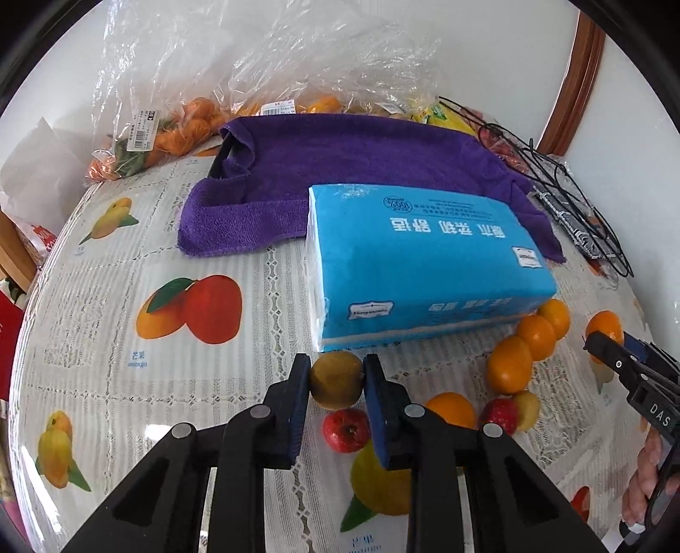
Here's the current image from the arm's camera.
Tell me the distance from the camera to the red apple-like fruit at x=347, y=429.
Roughly 11.1 centimetres.
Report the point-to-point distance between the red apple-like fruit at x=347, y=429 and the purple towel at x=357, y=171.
Roughly 24.4 centimetres.
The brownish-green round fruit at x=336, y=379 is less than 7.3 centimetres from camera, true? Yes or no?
No.
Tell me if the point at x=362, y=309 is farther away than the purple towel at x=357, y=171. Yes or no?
No.
